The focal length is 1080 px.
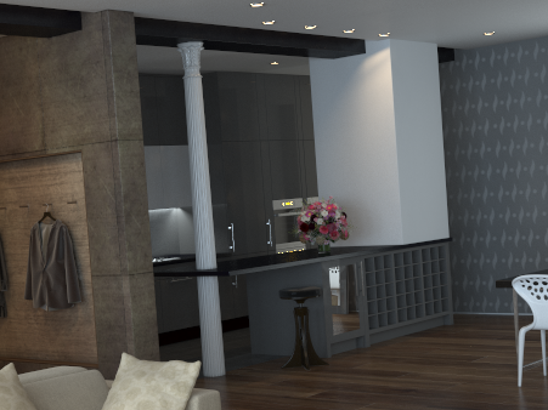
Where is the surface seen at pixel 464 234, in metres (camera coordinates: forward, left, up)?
(12.63, -2.16, -0.35)

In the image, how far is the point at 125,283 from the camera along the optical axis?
7965mm

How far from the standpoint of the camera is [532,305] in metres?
8.01

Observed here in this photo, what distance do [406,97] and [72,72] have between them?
4151 millimetres

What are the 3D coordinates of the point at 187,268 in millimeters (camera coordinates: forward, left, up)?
(9577, 769, -568)

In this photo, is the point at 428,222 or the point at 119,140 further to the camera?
the point at 428,222

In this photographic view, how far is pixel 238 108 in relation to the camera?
12.6 metres

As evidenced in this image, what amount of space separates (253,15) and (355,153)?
2.87 m

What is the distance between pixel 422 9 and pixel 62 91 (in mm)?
3135

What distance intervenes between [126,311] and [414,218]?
164 inches

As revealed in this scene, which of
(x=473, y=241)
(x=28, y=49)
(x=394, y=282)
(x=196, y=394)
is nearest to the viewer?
(x=196, y=394)

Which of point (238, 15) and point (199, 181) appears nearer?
point (238, 15)

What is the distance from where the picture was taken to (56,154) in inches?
330

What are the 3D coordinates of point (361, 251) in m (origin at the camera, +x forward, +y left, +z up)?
(10.41, -0.82, -0.45)

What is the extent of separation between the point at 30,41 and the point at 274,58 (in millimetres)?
3823

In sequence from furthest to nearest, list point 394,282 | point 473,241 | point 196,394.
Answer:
point 473,241
point 394,282
point 196,394

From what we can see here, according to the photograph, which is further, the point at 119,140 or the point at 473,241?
the point at 473,241

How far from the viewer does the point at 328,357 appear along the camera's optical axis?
9998mm

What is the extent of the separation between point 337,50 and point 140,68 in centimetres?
219

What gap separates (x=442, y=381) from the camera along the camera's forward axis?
847 cm

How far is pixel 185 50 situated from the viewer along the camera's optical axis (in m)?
9.30

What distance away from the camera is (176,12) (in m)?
8.35

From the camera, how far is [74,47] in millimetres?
8164
